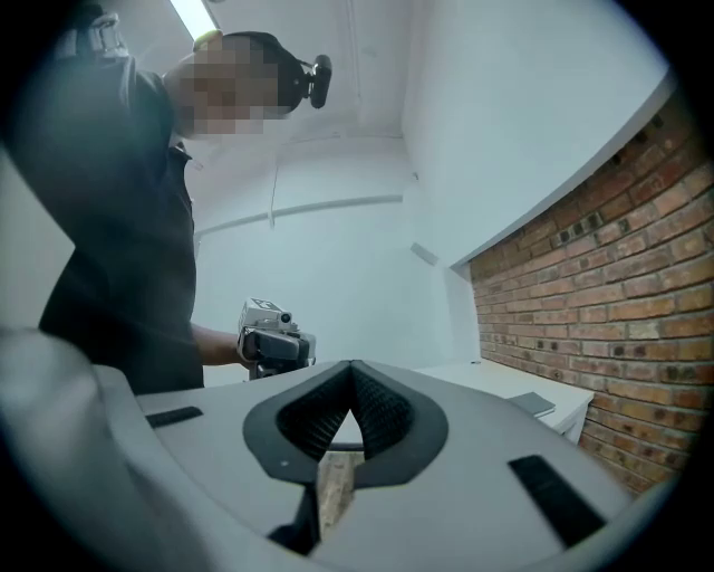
1. Work out how far the spot at (288,196) is from the camera's viewpoint. In metres, please. Just the number.
1.46
2. i need the depth for the spot at (297,317)
In metres, please. Just the number.
1.27
3. Estimate how far the spot at (296,151) lies from the spot at (288,196) in the physical scene. In metres, please. Just the number.
0.68
4. Depth estimate for the spot at (296,151), please. In metres, please. Just the number.
1.59
5. How far apart, point to point, are the spot at (338,149) and the spot at (330,323) in metres? Just the number.
1.78
6. Please compute the straight-line distance between the spot at (386,257) and the spot at (415,330). In metres, please. Just the number.
0.60
7. Distance of the spot at (415,330) from camera < 3 m? Answer yes or no.
yes
